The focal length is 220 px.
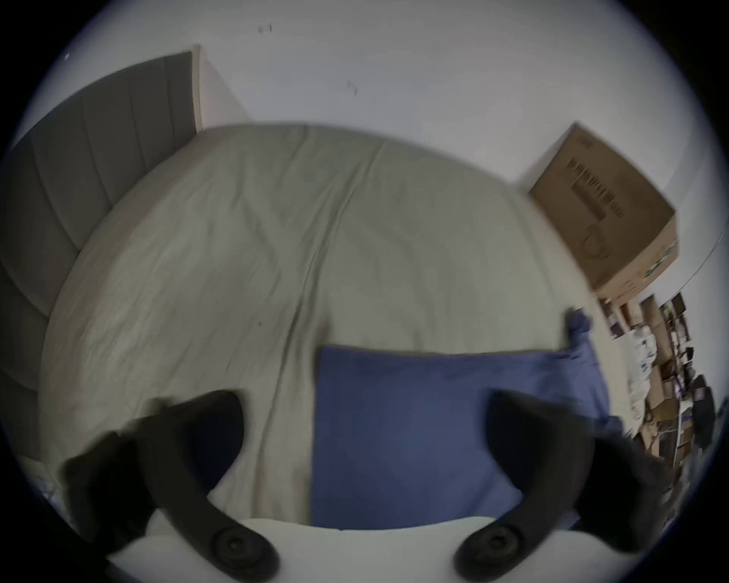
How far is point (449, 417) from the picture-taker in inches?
6.97

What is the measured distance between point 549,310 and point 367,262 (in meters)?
0.362

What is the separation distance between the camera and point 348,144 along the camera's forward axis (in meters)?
0.497

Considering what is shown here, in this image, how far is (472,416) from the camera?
180 millimetres

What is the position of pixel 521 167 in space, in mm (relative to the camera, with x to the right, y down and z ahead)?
(698, -560, 690)

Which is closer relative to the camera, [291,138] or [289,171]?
[289,171]

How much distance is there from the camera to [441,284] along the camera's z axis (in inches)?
11.21

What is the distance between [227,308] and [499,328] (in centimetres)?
35.0

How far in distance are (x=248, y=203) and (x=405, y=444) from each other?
15.41 inches

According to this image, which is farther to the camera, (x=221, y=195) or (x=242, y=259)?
(x=221, y=195)

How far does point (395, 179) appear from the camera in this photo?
426mm

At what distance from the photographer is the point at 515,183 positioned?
2.378ft

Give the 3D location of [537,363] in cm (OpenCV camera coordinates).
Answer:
(25.7, 10.6, 24.3)

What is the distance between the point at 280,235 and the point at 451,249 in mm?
263

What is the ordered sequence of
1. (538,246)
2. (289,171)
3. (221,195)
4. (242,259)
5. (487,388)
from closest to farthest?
1. (487,388)
2. (242,259)
3. (221,195)
4. (289,171)
5. (538,246)

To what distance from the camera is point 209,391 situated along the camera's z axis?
0.522 feet

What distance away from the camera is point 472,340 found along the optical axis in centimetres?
24.7

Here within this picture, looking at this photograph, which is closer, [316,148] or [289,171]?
[289,171]

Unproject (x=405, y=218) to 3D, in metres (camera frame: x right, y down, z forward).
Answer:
(0.070, -0.126, 0.350)

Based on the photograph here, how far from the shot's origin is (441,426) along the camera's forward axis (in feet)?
0.569

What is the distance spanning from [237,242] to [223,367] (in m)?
0.167

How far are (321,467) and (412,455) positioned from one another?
3.36 inches

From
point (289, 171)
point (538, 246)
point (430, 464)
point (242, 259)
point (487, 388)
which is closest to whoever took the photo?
point (430, 464)
